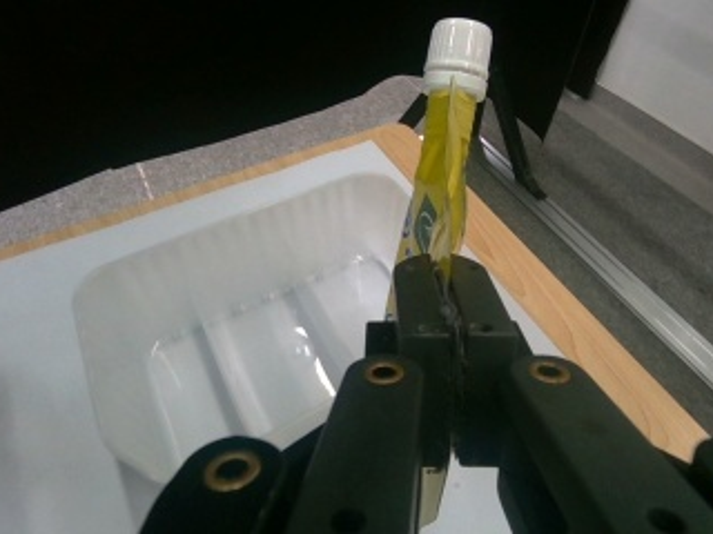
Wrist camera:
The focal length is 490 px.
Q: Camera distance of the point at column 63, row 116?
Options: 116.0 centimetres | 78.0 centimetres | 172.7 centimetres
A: 116.0 centimetres
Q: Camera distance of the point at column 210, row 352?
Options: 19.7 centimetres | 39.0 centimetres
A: 39.0 centimetres
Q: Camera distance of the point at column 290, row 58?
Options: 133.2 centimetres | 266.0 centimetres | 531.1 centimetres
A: 133.2 centimetres
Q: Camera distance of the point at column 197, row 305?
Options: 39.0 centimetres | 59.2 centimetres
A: 39.0 centimetres
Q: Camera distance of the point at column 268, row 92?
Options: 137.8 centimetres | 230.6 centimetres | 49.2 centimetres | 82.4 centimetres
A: 137.8 centimetres
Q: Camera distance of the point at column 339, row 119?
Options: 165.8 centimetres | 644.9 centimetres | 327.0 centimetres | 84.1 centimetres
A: 165.8 centimetres
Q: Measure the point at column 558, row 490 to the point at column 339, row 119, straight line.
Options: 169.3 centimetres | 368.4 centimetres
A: 169.3 centimetres
